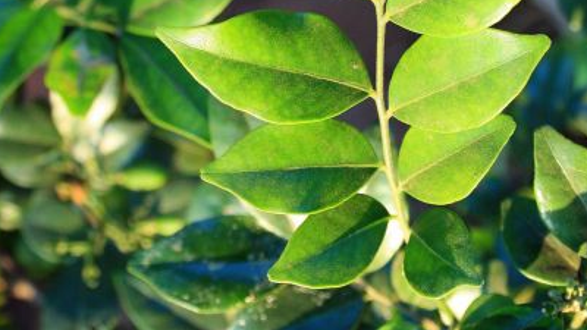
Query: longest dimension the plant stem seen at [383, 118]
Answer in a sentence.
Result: I make the plant stem seen at [383, 118] about 1.8 inches.
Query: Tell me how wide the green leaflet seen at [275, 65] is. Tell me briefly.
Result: About 0.8 inches across.
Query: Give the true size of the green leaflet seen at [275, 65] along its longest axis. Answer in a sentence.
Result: That's around 1.5 inches.
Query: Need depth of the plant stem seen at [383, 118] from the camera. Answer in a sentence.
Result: The camera is 10.0 inches from the plant stem seen at [383, 118].
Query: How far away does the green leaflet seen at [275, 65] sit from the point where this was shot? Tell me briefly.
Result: 9.6 inches or so.
